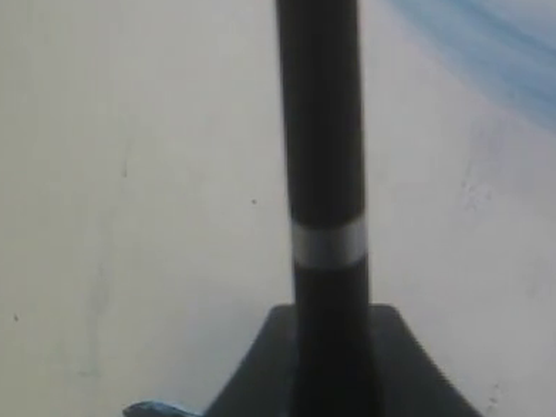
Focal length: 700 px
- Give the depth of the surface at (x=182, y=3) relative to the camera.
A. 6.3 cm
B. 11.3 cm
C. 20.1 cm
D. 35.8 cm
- C
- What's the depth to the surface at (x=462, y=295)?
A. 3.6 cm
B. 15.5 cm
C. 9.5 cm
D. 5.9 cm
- B
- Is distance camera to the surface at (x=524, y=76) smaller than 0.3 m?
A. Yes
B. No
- A
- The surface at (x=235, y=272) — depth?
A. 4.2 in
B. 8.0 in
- B
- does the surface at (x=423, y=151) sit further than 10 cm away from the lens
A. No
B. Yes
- B
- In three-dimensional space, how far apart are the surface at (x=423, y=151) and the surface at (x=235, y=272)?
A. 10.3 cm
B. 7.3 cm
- B
